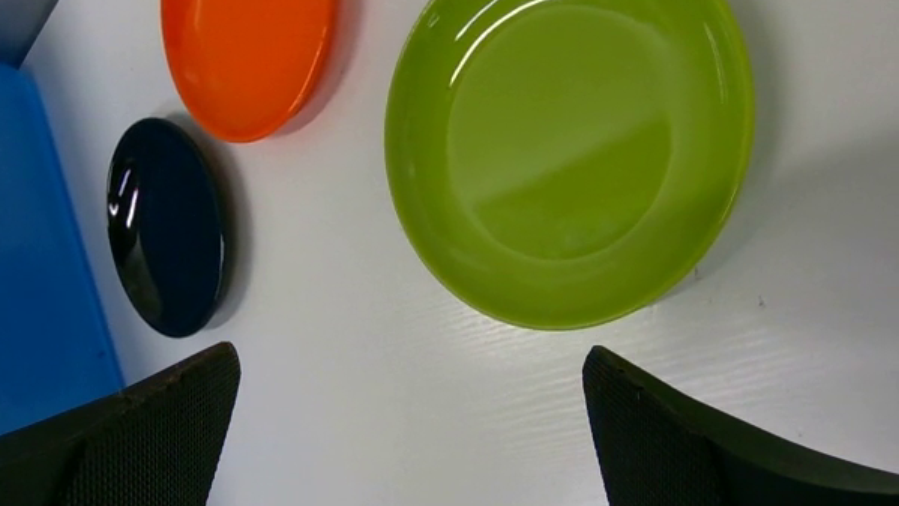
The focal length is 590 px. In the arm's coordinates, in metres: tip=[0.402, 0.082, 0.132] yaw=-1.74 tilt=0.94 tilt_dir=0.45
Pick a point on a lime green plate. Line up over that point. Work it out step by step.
Lime green plate: at (569, 120)
Spot straight below the gripper: (583, 301)
Offset right in the image ≈ -0.011 m
Offset up in the image ≈ 0.069 m
Image right, in the arm's axes = (cos(yaw), sin(yaw)) = (cos(-1.74), sin(-1.74)) = (-0.168, -0.986)
Image up, in the arm's axes = (-sin(yaw), cos(yaw)) = (0.986, -0.168)
Move = offset right × image right + offset up × image up = -0.011 × (-0.168, -0.986) + 0.069 × (0.986, -0.168) = (0.070, -0.001) m
New position = tip + move = (0.402, 0.082) + (0.070, -0.001) = (0.472, 0.081) m
Length of the move = √(0.070² + (-0.001)²) = 0.070 m
Lined up already (within 0.02 m)? 0.070 ≥ 0.02, so no
